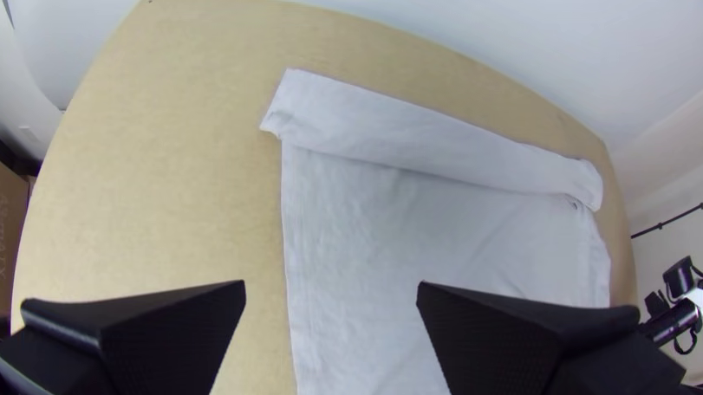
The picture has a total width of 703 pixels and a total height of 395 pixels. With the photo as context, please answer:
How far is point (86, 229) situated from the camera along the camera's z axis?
0.202 meters

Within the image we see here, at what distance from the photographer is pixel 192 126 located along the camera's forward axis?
0.915 feet

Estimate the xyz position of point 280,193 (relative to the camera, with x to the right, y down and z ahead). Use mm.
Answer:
(-68, -4, 284)

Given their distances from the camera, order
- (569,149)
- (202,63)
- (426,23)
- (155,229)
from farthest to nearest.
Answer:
(569,149) → (426,23) → (202,63) → (155,229)

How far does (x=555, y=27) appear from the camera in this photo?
42.5cm

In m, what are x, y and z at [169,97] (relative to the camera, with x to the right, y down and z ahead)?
(-0.204, -0.117, 0.281)

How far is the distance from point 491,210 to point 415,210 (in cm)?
12.4

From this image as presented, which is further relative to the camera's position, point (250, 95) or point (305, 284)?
point (250, 95)

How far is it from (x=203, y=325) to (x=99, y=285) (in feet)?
0.743

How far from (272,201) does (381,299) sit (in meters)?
0.141

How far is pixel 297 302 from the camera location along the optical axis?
0.819 feet

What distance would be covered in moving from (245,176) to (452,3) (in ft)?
1.480

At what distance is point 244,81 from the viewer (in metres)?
0.321

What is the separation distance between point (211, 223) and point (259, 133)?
10.8cm

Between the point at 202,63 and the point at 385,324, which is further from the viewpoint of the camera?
the point at 202,63

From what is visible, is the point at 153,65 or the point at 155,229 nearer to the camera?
the point at 155,229

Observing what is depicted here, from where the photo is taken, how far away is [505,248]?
35.7cm

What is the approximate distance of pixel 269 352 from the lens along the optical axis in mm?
226

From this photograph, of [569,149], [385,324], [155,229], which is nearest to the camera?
[155,229]

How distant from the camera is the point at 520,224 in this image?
38.4cm

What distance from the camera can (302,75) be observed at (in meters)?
0.349

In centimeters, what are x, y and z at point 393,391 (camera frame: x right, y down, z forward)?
(4.3, 18.7, 24.4)

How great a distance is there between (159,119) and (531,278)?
0.512 m
